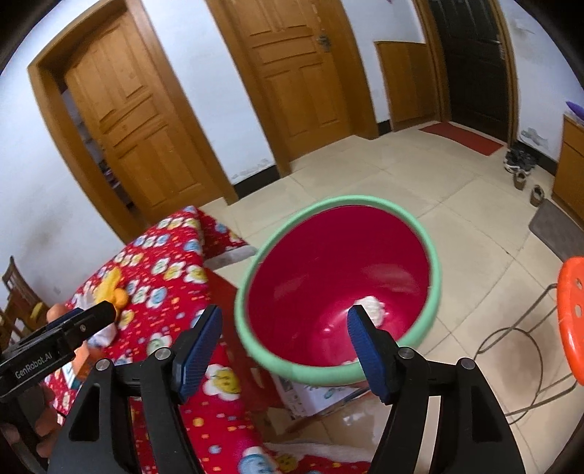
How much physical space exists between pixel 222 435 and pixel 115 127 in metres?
1.97

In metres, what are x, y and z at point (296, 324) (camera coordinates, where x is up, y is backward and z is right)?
(-0.136, -0.392, 0.016)

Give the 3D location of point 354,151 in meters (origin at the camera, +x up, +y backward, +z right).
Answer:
(0.787, -1.627, 0.536)

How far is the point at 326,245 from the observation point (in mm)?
357

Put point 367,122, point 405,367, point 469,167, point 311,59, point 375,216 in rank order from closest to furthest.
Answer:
1. point 405,367
2. point 375,216
3. point 469,167
4. point 311,59
5. point 367,122

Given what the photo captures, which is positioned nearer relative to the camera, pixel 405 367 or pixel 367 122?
pixel 405 367

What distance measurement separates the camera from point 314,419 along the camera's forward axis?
1.700 feet

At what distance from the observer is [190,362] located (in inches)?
2.79

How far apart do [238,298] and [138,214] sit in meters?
2.04

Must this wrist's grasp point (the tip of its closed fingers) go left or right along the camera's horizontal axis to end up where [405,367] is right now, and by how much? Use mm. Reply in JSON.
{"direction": "right", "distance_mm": 42}

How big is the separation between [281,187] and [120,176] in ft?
4.50

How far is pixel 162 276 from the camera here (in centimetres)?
30.4

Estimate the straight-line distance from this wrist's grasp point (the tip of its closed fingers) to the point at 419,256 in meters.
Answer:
0.19

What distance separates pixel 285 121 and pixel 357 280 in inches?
63.76

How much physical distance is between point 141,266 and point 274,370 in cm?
32.6

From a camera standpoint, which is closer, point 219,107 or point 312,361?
point 312,361

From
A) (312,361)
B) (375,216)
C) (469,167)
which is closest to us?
(375,216)

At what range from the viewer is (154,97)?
111.3 cm

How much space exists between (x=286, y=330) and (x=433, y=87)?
258.8 centimetres

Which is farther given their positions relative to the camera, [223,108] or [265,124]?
[265,124]

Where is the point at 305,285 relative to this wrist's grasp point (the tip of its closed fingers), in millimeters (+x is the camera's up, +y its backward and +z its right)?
(-25, -256, 30)

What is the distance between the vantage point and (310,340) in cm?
41.0

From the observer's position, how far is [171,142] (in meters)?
1.38

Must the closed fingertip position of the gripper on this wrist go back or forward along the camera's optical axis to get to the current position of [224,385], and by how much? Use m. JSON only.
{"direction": "forward", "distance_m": 0.037}

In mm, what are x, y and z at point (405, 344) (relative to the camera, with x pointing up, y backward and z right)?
(-77, -154, 96)

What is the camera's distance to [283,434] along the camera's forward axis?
1.614 ft

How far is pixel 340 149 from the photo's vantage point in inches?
67.49
